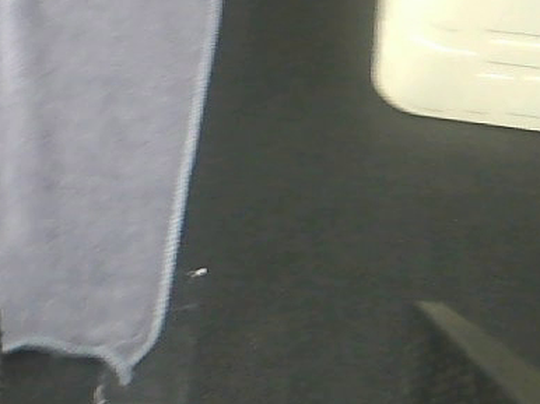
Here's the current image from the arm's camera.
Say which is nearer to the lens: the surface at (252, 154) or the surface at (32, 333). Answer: the surface at (32, 333)
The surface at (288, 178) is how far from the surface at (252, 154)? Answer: 2.8 centimetres
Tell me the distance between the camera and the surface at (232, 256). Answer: 39.2 centimetres
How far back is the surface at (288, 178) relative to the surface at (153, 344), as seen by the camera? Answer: 6.1 centimetres
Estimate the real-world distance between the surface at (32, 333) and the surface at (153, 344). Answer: 6.3 centimetres
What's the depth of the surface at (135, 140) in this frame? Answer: 43.0 centimetres
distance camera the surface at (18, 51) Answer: 46.3 centimetres
